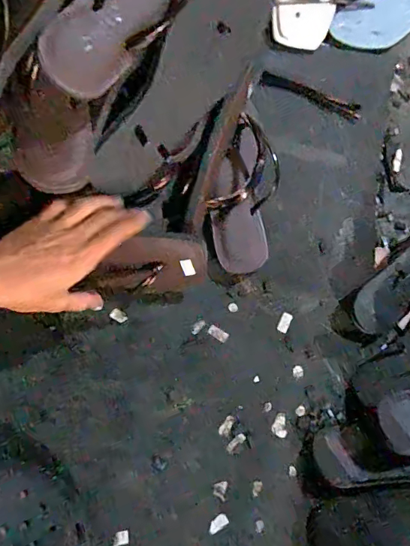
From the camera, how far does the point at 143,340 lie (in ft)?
1.749

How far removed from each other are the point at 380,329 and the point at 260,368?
155 mm

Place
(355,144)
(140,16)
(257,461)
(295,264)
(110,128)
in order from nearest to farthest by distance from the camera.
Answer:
(140,16)
(110,128)
(257,461)
(295,264)
(355,144)

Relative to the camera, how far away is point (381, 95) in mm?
627

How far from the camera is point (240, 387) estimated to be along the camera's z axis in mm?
518

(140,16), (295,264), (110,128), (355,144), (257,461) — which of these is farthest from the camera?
(355,144)

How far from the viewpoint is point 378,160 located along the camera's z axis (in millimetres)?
596

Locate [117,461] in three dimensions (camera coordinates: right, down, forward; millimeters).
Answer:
(-96, 209, 495)

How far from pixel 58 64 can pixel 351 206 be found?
0.383 metres

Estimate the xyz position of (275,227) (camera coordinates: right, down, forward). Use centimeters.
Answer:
(8.9, -5.8, 54.0)

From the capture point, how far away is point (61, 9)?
360mm

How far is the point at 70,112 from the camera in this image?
0.405 m

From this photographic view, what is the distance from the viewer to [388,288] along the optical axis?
0.521m

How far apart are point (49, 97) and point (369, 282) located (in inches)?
15.79

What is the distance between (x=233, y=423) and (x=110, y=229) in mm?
260

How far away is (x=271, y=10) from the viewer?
63.5 cm

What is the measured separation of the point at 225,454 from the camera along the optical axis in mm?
494

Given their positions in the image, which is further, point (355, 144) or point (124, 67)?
point (355, 144)

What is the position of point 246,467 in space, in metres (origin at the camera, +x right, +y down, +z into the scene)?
(0.048, 0.218, 0.487)

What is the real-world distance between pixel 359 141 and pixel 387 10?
260 millimetres

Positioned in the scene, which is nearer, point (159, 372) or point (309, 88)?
point (159, 372)

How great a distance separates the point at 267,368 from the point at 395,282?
19.2cm

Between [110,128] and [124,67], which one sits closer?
[124,67]
